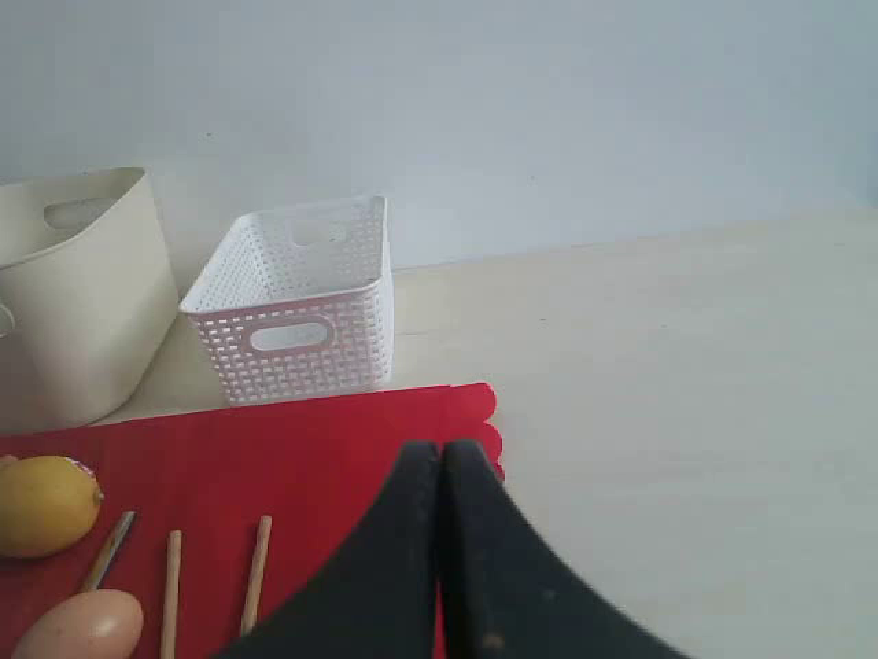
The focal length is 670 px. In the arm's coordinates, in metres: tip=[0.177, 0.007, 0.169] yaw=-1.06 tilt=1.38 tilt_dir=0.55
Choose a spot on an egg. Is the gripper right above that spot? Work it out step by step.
Egg: at (99, 623)
Going straight down, the gripper lands: below the image
Error right in the image ≈ -0.181 m
Error up in the image ≈ 0.104 m
Image right, in the arm's axes = (cos(yaw), sin(yaw)) = (cos(-1.06), sin(-1.06)) = (0.489, -0.872)
Image up, in the arm's axes = (-sin(yaw), cos(yaw)) = (0.872, 0.489)
Move = error right × image right + error up × image up = -0.181 × (0.489, -0.872) + 0.104 × (0.872, 0.489) = (0.002, 0.209) m
Target = tip + move = (0.177, 0.007) + (0.002, 0.209) = (0.179, 0.216) m
Distance to move = √(0.002² + 0.209²) = 0.209 m
Lined up (within 0.02 m)? 0.209 ≥ 0.02, so no
